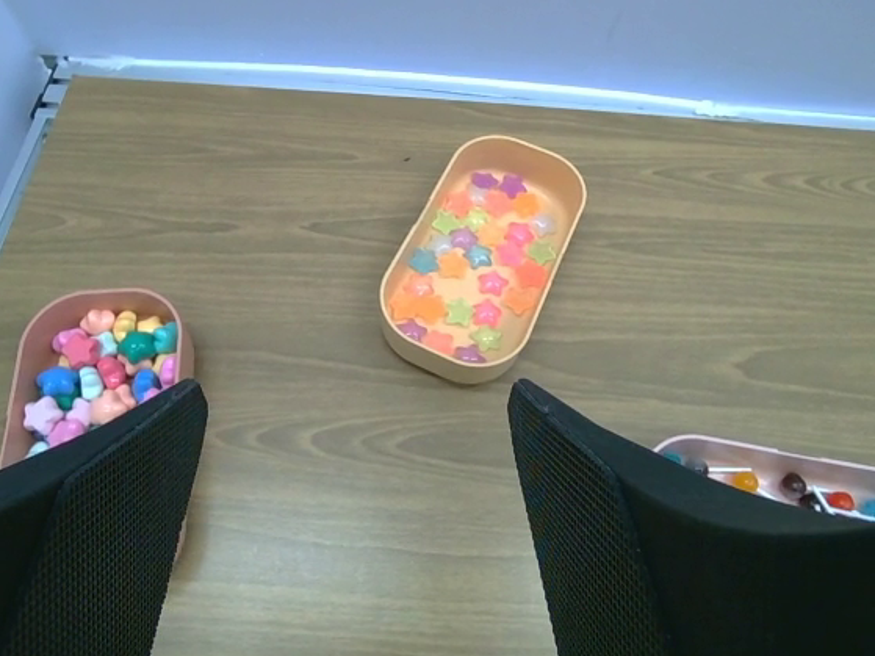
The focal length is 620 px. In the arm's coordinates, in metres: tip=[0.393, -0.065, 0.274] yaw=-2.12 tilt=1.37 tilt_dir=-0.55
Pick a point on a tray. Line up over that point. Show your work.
Tray: pixel (467, 279)
Where the gripper would land: (358, 548)
Offset right in the image ≈ 0.076 m
Offset up in the image ≈ 0.186 m
Image right, in the arm's axes = (cos(yaw), sin(yaw)) = (cos(-2.12), sin(-2.12)) = (-0.522, -0.853)
Image up, in the arm's axes = (-sin(yaw), cos(yaw)) = (0.853, -0.522)
Move = offset right * image right + offset up * image up = 0.076 * (-0.522, -0.853) + 0.186 * (0.853, -0.522) = (0.119, -0.162) m
Goal = tip + move = (0.393, -0.065) + (0.119, -0.162) = (0.512, -0.227) m
Distance to move = sqrt(0.119^2 + (-0.162)^2) = 0.201 m
Already lined up (within 0.02 m)? 0.201 >= 0.02, so no
